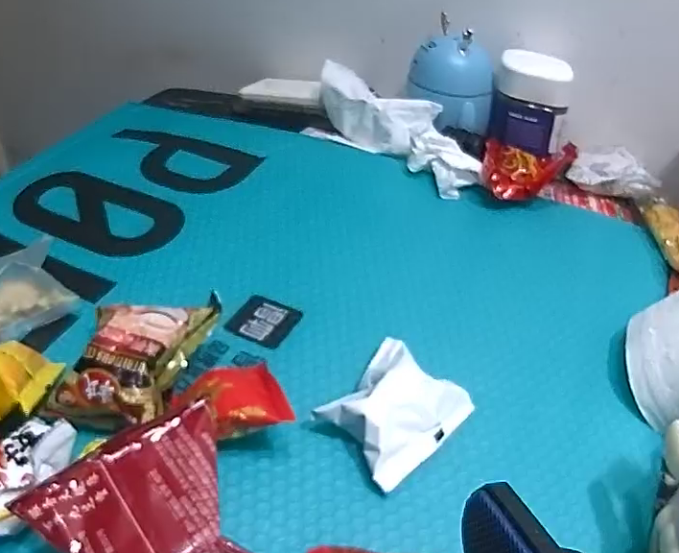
Please report the distance between the lens and the surface at 350,378. Give it in centimeters. Tell me briefly. Answer: Somewhere near 33.6 centimetres.
camera to the surface at 458,313 distance pls
Give it in centimeters. Tell me briefly. Answer: Depth: 38.0 centimetres.
the depth at the surface at 70,375, in centimeters? Tell me briefly. Answer: Somewhere near 27.7 centimetres.
The surface at 321,161 is how far from the surface at 458,313, in centimeters? Tell me briefly. Answer: They're about 21.5 centimetres apart.
Q: distance between the surface at 265,156 and the surface at 660,153, in centimeters? Tell me briefly. Answer: It's about 39.2 centimetres.
I need the actual distance from the surface at 70,375 to the surface at 350,378, not the on-screen one. Give it in centimeters. Tell me briefly. Answer: Just about 15.5 centimetres.
distance camera the surface at 660,153
Give it in centimeters. Tell me briefly. Answer: The camera is 52.2 centimetres from the surface at 660,153.
